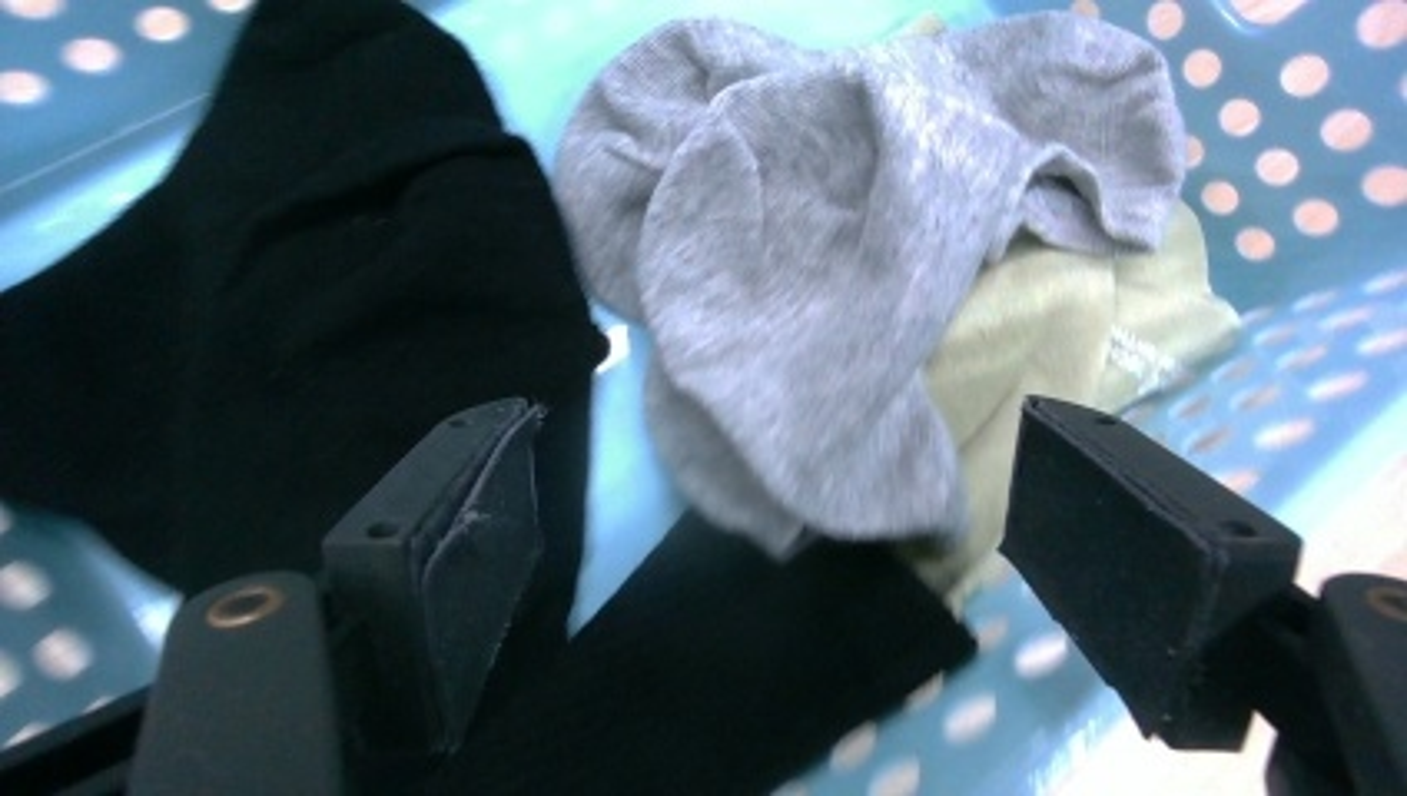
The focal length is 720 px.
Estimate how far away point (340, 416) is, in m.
0.152
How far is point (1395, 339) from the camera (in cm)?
12.8
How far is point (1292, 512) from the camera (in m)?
0.106
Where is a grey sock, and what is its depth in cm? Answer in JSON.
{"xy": [798, 187], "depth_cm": 15.1}
